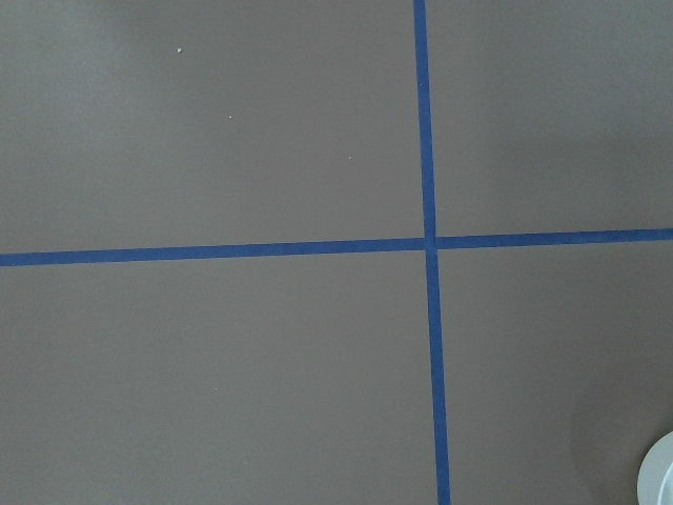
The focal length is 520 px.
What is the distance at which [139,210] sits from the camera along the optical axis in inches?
15.56

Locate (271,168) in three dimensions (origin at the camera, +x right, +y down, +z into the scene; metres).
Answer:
(-0.086, -0.065, 0.400)

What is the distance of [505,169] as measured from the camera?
40.5 cm

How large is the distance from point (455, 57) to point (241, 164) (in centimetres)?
19.0

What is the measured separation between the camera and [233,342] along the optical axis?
0.390 metres

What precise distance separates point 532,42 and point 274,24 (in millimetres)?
207

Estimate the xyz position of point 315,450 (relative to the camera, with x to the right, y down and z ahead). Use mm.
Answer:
(-50, 149, 386)

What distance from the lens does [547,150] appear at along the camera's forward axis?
16.01 inches

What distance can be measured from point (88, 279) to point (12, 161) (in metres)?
0.111

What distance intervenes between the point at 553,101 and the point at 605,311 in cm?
17.1

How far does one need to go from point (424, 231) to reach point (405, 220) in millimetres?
17

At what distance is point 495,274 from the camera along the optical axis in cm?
39.9

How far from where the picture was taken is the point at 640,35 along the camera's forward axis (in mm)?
415

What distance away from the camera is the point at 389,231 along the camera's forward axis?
39.9cm

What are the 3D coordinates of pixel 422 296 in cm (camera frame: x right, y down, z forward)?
(3.0, 3.4, 39.6)

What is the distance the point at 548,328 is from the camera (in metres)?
0.397

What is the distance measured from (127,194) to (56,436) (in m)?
0.189

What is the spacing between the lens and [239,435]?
0.386m
